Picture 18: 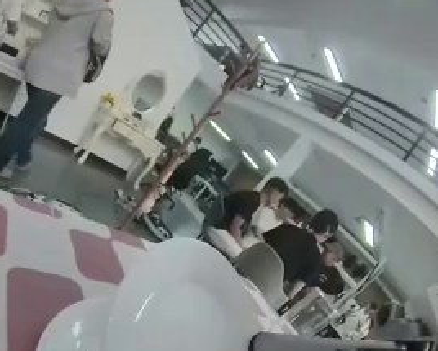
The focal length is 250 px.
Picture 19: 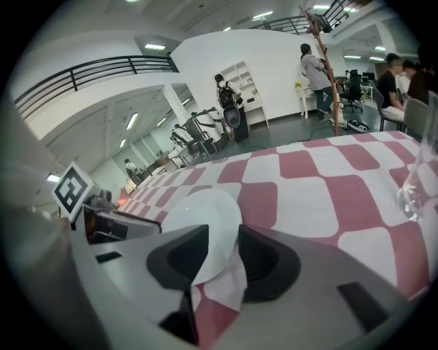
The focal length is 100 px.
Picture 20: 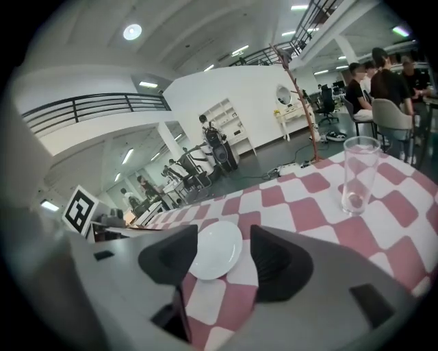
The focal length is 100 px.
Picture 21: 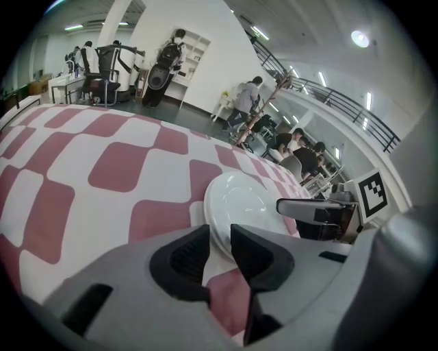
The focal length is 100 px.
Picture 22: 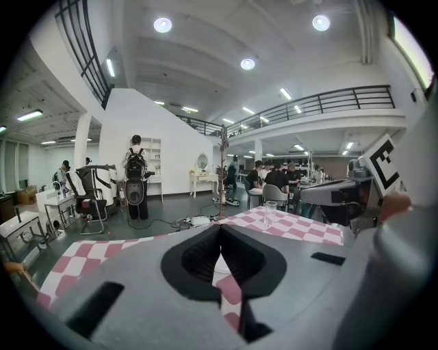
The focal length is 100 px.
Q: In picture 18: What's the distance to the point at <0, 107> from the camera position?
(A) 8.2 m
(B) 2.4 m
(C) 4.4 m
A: B
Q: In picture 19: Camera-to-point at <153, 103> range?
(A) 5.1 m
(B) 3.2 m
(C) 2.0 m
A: B
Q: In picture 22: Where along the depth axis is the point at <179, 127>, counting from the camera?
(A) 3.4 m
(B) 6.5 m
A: A
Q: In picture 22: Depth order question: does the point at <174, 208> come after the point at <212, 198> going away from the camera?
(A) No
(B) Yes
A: A
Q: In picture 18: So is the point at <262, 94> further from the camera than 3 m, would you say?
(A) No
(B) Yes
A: B
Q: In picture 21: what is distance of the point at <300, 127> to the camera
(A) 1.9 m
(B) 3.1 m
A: B
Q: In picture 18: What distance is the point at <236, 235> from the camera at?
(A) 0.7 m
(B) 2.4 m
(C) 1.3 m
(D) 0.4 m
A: B
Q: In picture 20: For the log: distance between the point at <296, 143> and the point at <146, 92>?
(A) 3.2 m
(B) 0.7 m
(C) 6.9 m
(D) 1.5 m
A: C
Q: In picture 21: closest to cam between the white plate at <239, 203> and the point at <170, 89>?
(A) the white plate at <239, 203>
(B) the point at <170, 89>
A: A
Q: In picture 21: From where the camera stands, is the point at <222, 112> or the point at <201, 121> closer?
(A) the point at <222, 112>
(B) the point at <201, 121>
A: B
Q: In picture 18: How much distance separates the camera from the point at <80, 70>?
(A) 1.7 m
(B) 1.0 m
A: A
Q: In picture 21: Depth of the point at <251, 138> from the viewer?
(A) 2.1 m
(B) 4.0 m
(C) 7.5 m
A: B
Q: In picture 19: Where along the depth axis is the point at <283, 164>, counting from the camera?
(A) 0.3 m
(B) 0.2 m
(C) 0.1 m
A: B
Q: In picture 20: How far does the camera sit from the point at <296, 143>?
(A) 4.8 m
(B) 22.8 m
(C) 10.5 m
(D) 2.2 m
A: D
